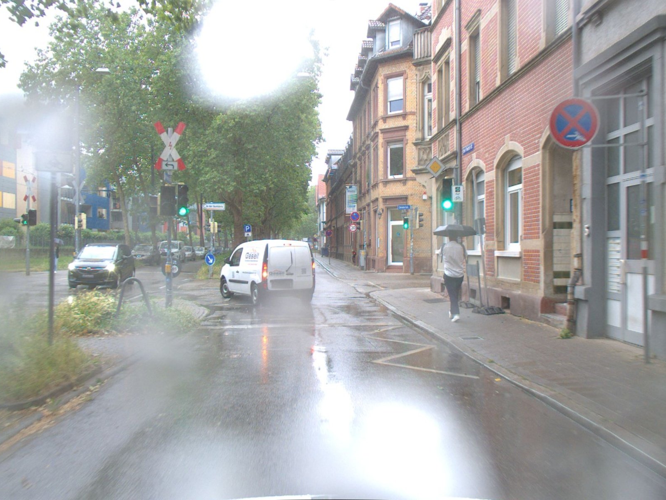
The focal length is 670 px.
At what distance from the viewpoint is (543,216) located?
41.1 ft

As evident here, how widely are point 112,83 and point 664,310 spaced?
726cm

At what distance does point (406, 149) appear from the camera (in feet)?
118

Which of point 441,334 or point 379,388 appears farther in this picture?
point 441,334

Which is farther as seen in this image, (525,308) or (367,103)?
(367,103)

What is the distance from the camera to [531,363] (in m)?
8.65

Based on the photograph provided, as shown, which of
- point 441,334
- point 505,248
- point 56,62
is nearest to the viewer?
point 56,62

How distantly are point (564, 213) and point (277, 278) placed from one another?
342 inches

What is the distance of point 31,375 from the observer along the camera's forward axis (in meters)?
6.48

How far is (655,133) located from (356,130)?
44.0 metres

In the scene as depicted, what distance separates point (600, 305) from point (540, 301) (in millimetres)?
2132

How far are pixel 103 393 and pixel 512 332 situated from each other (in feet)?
22.7

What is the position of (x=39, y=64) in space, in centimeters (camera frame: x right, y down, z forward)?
(-341, -206, 779)

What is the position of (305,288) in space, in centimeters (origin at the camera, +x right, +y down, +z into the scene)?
(-77, 105, 1900)

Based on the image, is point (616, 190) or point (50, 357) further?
point (616, 190)

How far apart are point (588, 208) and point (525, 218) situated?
9.70ft

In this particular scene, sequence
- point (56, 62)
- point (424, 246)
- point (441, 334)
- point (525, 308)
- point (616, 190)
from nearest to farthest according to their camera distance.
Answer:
point (56, 62) < point (616, 190) < point (441, 334) < point (525, 308) < point (424, 246)

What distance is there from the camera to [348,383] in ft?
25.3

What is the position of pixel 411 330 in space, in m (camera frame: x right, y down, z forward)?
(1.54, 1.50, 13.24)

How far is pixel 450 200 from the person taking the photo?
58.6 ft

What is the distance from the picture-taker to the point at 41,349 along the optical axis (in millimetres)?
7496

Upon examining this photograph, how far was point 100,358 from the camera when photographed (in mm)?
9005

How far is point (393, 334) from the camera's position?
12.5 m
